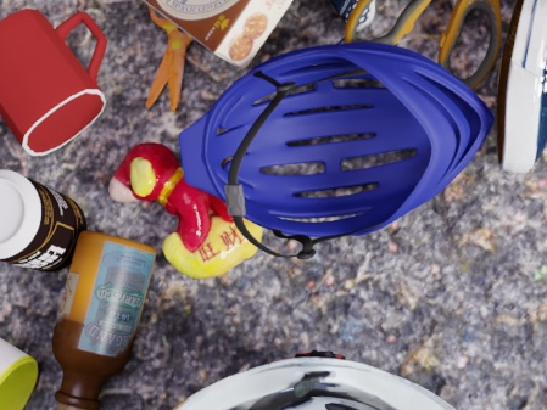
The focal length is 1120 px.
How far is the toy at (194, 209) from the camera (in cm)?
94.1
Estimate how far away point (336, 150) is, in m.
0.760
